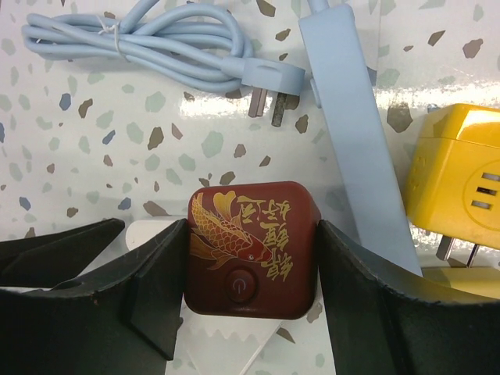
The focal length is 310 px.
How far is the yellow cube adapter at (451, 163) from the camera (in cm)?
13.9
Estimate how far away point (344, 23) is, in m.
0.153
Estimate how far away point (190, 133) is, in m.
0.234
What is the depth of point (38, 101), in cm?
27.3
